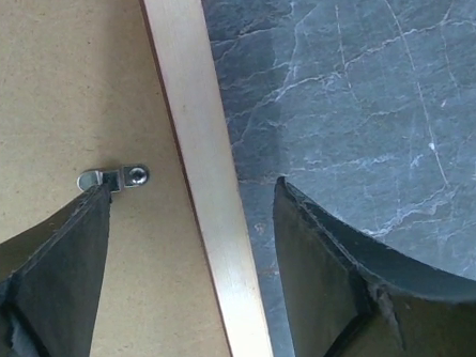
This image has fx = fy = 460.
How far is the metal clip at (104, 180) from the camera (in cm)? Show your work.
True span ~ 2.5 cm
Endpoints: (77, 184), (149, 174)
Apparent span = sqrt((149 - 77)**2 + (184 - 174)**2) = 73 px
Distance from the camera = focal length * true span / apparent span = 460 * 2.5 / 73 = 15.8 cm
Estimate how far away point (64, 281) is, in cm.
9.5
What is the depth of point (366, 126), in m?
0.170
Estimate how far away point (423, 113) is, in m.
0.172
